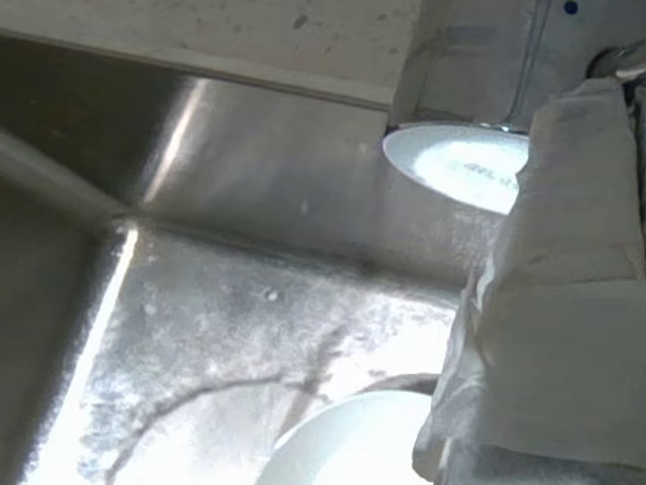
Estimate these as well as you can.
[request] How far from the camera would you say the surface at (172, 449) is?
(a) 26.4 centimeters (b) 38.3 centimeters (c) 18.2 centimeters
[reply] (b)
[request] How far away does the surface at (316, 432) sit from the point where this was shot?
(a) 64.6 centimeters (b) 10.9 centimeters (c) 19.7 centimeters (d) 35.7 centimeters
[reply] (d)
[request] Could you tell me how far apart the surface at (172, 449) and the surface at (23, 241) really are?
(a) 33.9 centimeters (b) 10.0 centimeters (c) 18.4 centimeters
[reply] (b)
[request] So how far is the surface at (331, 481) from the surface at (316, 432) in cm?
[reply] 1.9 centimeters
